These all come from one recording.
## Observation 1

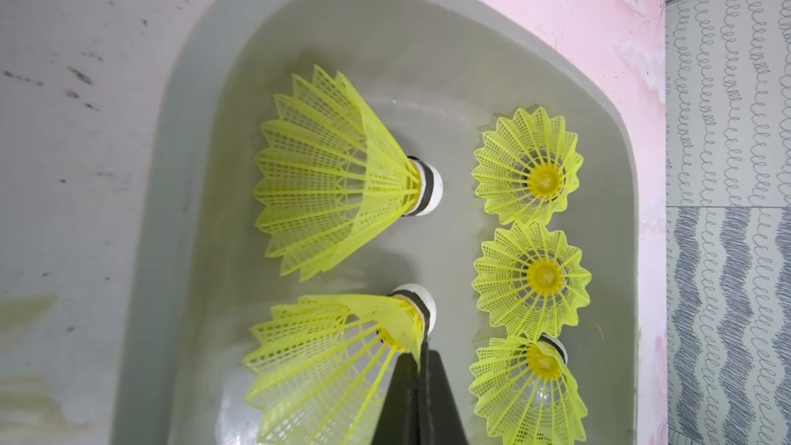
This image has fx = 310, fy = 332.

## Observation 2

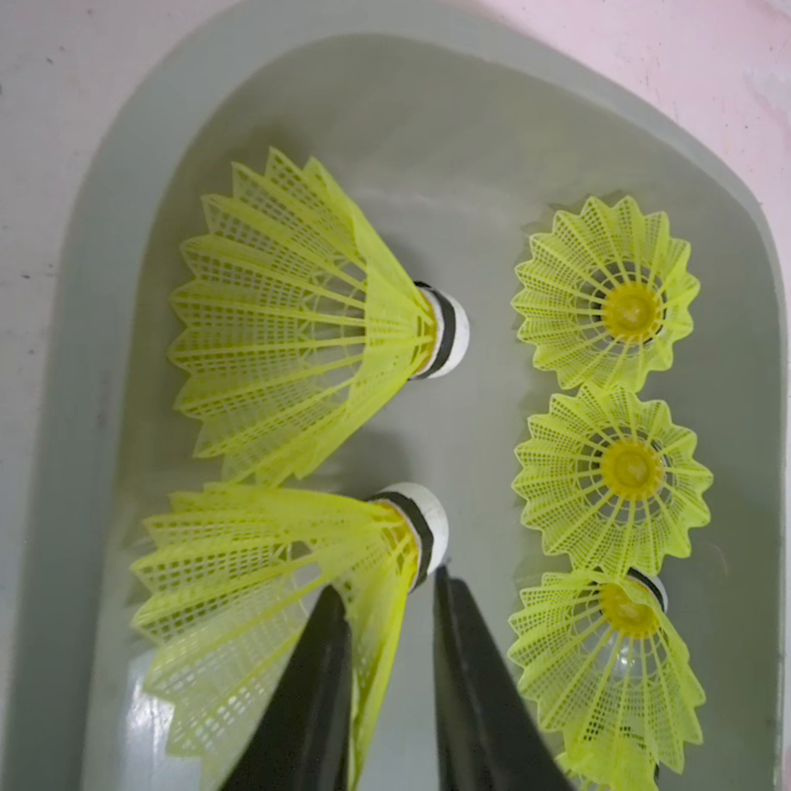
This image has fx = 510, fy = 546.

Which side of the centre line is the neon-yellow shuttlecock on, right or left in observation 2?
Right.
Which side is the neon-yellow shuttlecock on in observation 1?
Right.
